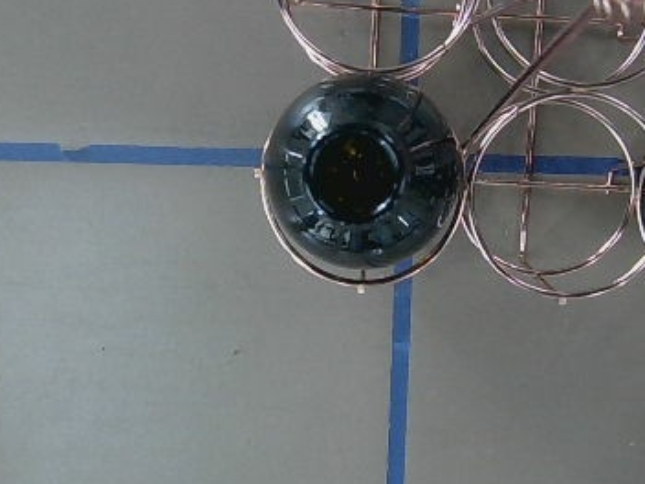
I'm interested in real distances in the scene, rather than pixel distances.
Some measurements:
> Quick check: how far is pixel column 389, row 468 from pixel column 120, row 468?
Just about 15.5 cm.
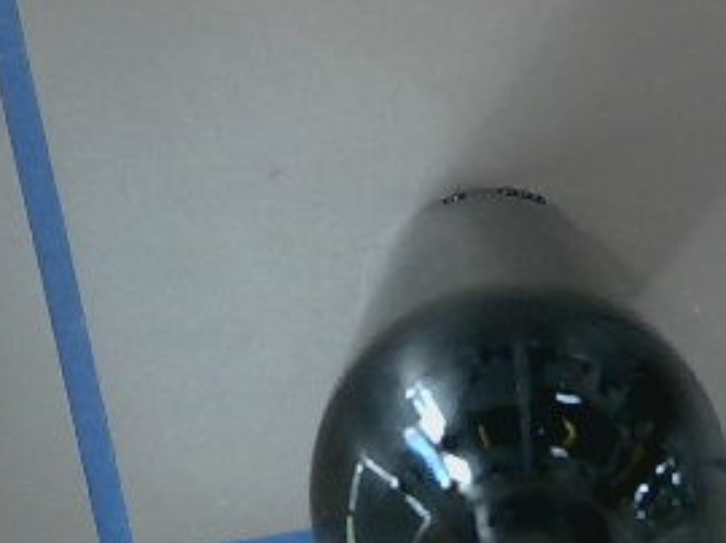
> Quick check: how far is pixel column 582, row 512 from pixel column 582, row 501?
Just about 0.3 cm.
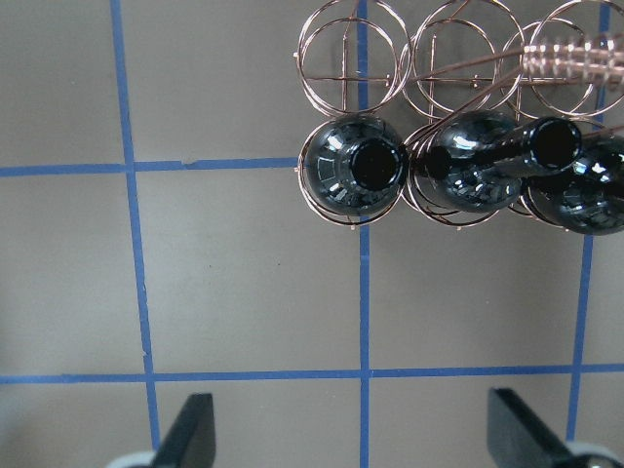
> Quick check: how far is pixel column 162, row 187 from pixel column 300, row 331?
Just about 21.6 cm.
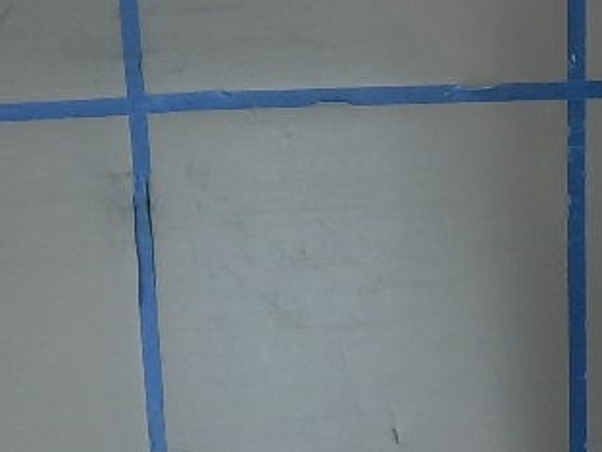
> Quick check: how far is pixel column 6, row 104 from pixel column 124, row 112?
Just about 6.6 cm.
